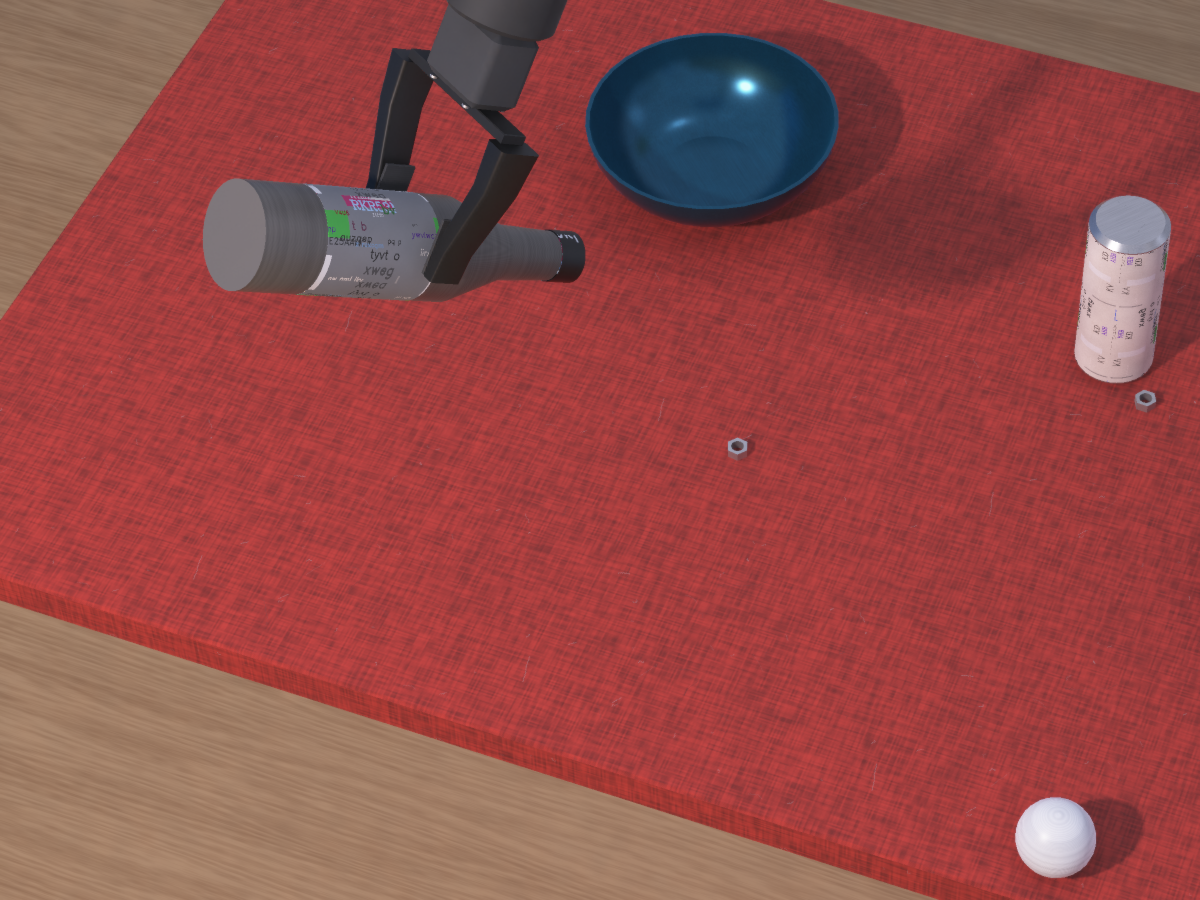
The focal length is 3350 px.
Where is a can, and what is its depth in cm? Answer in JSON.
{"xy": [1122, 288], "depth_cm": 218.7}
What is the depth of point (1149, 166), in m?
2.396
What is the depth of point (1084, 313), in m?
2.230
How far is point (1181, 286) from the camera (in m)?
2.319
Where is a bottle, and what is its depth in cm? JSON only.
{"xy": [362, 243], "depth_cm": 179.8}
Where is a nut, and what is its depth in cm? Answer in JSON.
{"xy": [1143, 405], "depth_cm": 224.1}
